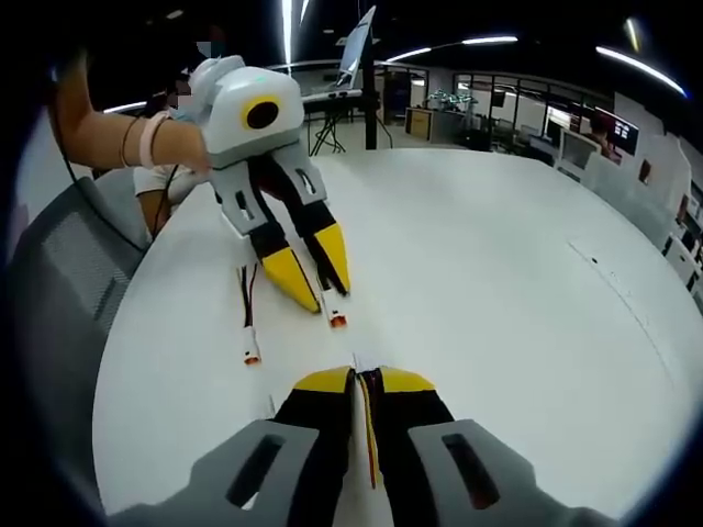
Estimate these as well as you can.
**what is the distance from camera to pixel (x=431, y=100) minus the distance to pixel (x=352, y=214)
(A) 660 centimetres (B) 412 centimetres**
(B)

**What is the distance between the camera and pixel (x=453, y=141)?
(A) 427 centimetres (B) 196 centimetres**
(A)

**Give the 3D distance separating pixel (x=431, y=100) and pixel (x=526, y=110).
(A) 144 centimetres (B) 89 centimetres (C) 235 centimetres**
(C)

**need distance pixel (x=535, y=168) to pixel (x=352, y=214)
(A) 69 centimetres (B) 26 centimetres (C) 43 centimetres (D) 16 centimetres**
(A)

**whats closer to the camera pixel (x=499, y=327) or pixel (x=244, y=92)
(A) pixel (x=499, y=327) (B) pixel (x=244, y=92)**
(B)

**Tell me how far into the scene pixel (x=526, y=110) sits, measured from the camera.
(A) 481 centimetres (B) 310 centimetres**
(B)

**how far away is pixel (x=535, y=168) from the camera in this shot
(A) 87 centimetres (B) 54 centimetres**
(B)

